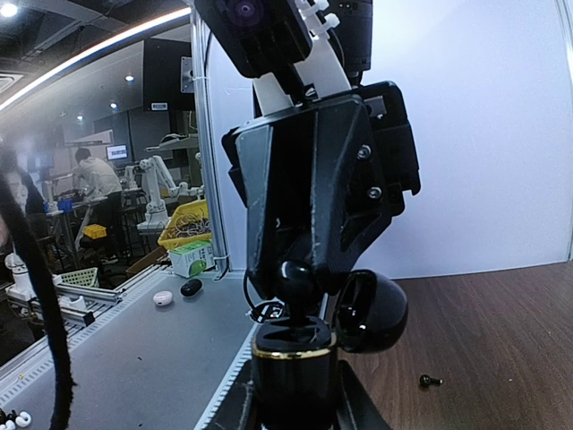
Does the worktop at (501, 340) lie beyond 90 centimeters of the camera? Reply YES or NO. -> NO.
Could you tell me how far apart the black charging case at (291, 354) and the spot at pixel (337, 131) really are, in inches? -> I get 3.4 inches.
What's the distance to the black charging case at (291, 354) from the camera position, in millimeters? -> 62 millimeters from the camera.
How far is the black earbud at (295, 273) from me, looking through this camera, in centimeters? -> 8.7 centimeters.
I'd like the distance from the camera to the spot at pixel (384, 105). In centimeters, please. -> Approximately 14.3 centimeters.
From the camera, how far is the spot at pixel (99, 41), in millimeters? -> Close to 2691 millimeters.
